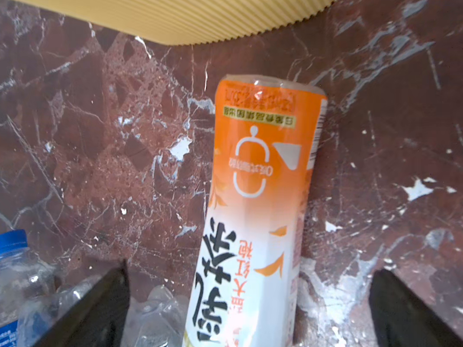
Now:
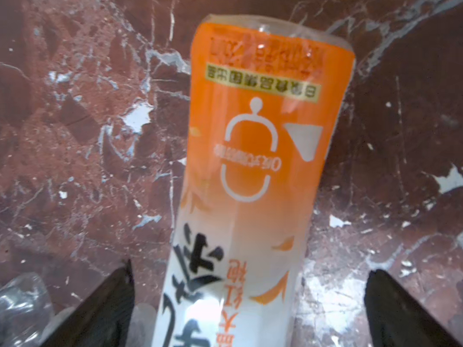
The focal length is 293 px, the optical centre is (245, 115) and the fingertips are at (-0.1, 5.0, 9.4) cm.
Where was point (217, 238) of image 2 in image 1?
[231, 224]
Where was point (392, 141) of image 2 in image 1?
[369, 160]
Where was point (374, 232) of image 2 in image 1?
[361, 235]
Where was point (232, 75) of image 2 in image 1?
[238, 112]
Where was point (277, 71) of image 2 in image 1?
[267, 108]
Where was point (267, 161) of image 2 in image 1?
[263, 168]
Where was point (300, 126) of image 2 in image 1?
[284, 144]
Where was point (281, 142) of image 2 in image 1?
[271, 155]
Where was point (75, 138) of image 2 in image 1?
[135, 166]
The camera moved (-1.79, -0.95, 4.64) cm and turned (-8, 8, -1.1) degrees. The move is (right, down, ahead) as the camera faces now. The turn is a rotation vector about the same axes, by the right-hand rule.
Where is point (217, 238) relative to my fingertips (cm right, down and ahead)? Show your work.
Same point in image 1: (231, 224)
Lens distortion: small
With the camera's turn undone = (231, 224) rotated by (8, -8, 1.1) degrees = (189, 180)
Parallax in y = 180 - 238 = -58 px
Pixels from centre = 180 - 115 = 65 px
Depth = (focal length * move down - pixels from centre * move ahead) / parallax = (293 * (-0.95) - 65 * 4.64) / (-58) = (-278.35 - 301.6) / (-58) = -579.95 / (-58) = 10.0 cm
Right of the camera ≈ -1.0 cm
Down from the camera ≈ 3.9 cm
From the fingertips = (right, down, depth) - fingertips = (-1.0, 3.9, 10.0) - (-0.1, 5.0, 9.4) = (-0.9, -1.1, 0.6) cm
Between the fingers? maybe
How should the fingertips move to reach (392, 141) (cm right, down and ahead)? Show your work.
Same point in image 1: (369, 160)
Lens distortion: small
With the camera's turn undone = (369, 160) rotated by (8, -8, 1.1) degrees = (322, 119)
Parallax in x = 322 - 392 = -70 px
Pixels from centre = 322 - 245 = 77 px
Depth = (focal length * move right - pixels from centre * move ahead) / parallax = (293 * (-1.79) - 77 * 4.64) / (-70) = (-524.47 - 357.28) / (-70) = -881.75 / (-70) = 12.6 cm
Right of the camera = (x - centre x) * depth / focal length = (392 - 245) * 12.6 / 293 = 6.3 cm
Down from the camera = (y - centre y) * depth / focal length = (141 - 115) * 12.6 / 293 = 1.1 cm
From the fingertips = (right, down, depth) - fingertips = (6.3, 1.1, 12.6) - (-0.1, 5.0, 9.4) = (6.4, -3.9, 3.2) cm
Between the fingers? no
